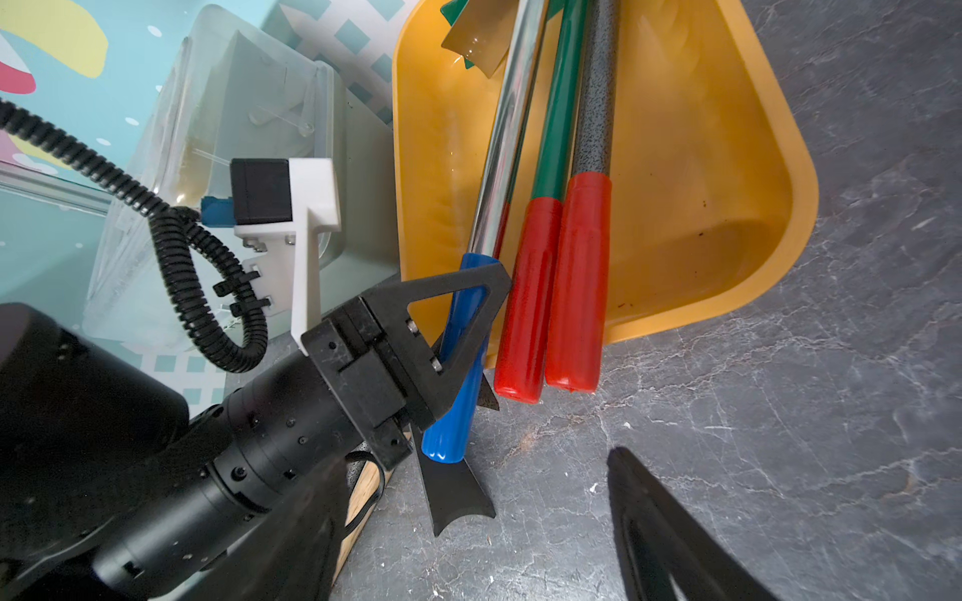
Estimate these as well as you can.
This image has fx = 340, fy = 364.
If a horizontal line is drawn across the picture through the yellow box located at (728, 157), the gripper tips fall below it.
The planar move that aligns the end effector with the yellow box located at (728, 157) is 15.9 cm to the right and 6.4 cm up.
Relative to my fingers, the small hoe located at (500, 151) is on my right.
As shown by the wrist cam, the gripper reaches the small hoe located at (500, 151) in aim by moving up.
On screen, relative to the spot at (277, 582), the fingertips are higher.
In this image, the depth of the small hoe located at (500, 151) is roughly 21.0 cm.
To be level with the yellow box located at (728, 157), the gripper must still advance 16.3 cm.
